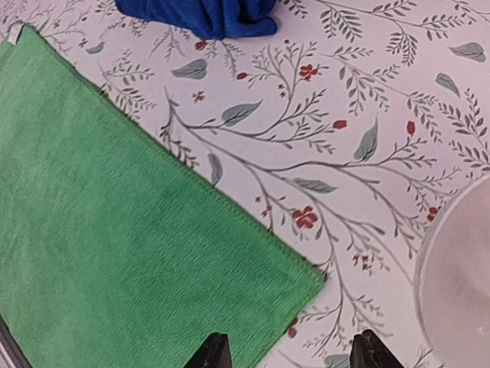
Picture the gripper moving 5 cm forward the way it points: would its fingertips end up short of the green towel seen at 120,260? yes
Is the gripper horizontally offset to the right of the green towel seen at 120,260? yes
